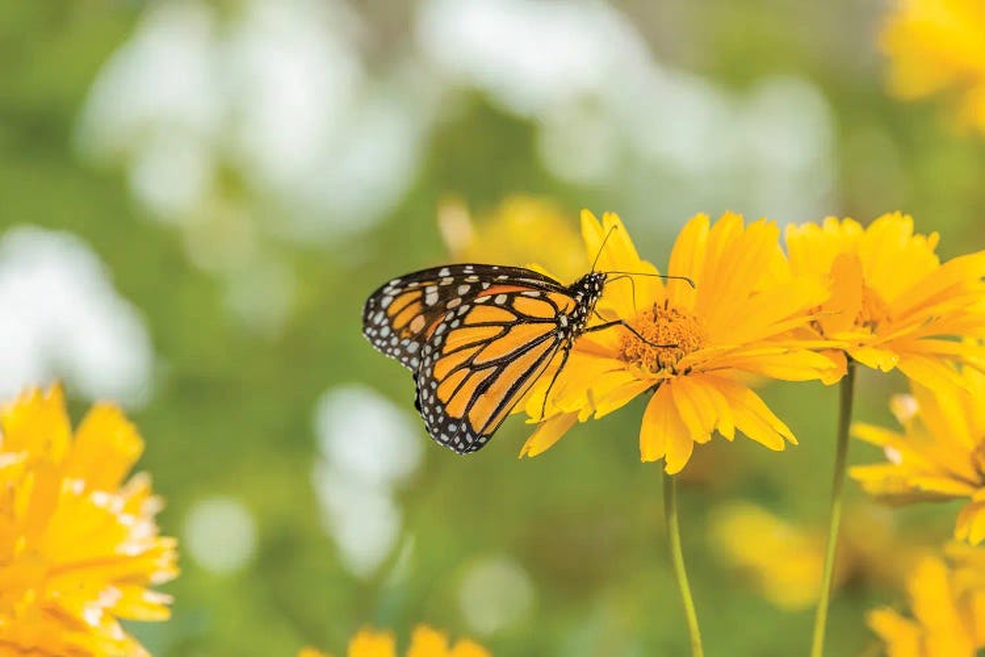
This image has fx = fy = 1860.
The monarch butterfly is how far from the camera, in mm? Roughly is fine. Answer in a sentence.

It's roughly 404mm from the lens.

What's the range from the camera to point (926, 309), in mm? Roughly is fine. Tell me briefly.

333mm, roughly.

How far into the scene is point (130, 539), counting from the camera, in mm? Roughly is fine. Tell me briefly.

347mm from the camera.

